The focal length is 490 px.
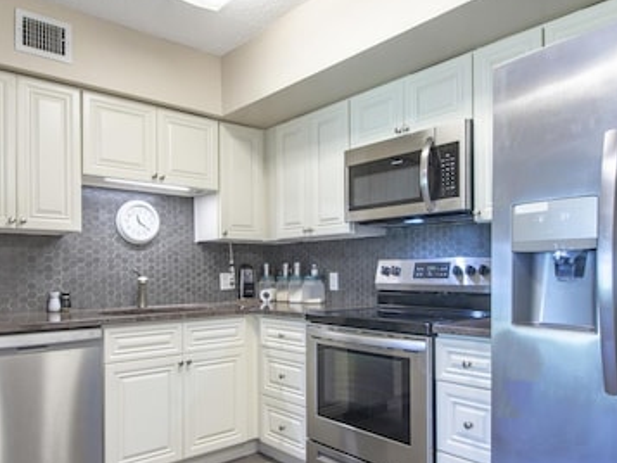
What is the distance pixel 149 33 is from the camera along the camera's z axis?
9.76ft

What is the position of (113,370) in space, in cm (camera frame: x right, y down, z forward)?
(-101, 72, 246)

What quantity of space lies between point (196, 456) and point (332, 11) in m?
2.54

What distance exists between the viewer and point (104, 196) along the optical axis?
10.3 ft

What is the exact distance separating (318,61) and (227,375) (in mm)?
1859

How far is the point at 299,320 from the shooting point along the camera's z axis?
108 inches

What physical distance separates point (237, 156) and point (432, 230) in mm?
1470

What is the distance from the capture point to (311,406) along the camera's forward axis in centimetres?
260

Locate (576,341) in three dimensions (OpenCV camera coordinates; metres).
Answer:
(0.78, 0.32, 1.44)

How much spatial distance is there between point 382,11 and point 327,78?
51cm

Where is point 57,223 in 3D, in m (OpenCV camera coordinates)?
(-1.37, -0.04, 2.65)

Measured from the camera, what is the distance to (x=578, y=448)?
1425 millimetres

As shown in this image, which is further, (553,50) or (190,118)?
(190,118)

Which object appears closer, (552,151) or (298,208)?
(552,151)

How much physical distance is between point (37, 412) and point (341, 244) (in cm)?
204

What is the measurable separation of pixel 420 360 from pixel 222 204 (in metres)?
1.82

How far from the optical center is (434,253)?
275 centimetres

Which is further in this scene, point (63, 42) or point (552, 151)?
point (63, 42)

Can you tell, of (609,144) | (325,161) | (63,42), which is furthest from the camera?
(325,161)

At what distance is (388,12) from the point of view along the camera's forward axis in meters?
2.26

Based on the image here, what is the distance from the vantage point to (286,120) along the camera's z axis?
136 inches

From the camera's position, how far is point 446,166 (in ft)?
7.76

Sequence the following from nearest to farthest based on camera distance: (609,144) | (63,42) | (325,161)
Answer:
(609,144)
(63,42)
(325,161)
